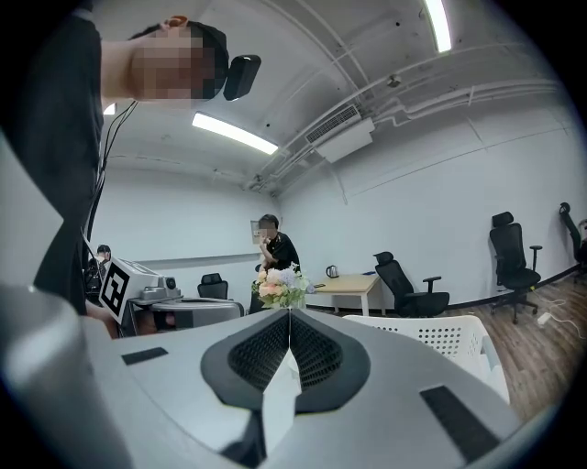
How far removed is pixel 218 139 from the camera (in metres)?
1.91

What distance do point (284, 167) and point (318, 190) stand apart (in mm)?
873

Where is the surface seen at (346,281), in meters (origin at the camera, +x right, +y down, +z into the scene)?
(0.798, 0.591, 1.871)

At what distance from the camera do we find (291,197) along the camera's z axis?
3.44 metres

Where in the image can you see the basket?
(439,335)

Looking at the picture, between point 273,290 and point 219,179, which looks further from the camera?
point 219,179

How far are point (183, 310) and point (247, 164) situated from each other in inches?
126.52

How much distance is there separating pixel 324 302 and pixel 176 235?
10.350 ft

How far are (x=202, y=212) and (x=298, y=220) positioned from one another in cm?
210.0

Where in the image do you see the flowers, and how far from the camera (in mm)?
(279,289), 547 mm

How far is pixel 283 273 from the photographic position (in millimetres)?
532

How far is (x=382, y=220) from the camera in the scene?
2.03m

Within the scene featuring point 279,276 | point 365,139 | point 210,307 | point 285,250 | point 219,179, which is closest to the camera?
point 210,307

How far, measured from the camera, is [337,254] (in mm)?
2626

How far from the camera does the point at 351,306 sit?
7.858 ft

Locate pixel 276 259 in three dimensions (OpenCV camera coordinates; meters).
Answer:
(-0.159, 0.215, 1.545)

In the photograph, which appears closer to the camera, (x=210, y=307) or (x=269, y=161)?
(x=210, y=307)

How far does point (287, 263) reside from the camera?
1.57m

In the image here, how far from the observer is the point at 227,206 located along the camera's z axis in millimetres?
2739
